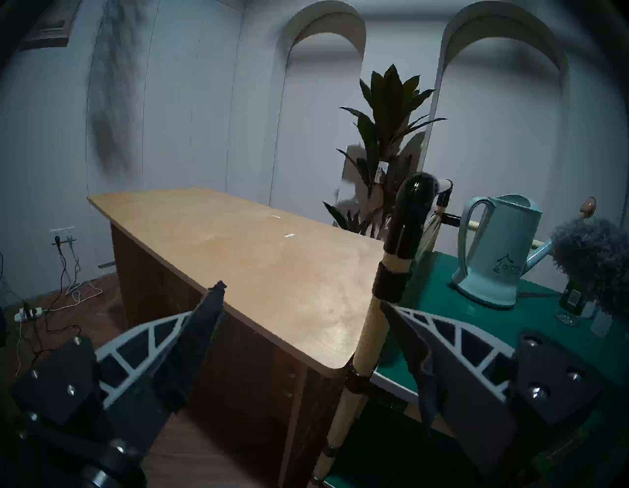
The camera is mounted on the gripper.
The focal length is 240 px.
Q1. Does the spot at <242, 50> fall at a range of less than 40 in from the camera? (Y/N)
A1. N.

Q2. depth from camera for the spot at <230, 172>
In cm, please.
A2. 234.3 cm from the camera.

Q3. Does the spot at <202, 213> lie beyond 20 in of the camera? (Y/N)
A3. Y.

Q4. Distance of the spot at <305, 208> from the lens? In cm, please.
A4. It's roughly 217.9 cm from the lens.

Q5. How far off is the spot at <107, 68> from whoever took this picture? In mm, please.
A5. Roughly 1193 mm.

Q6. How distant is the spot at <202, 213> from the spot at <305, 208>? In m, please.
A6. Close to 1.382 m.

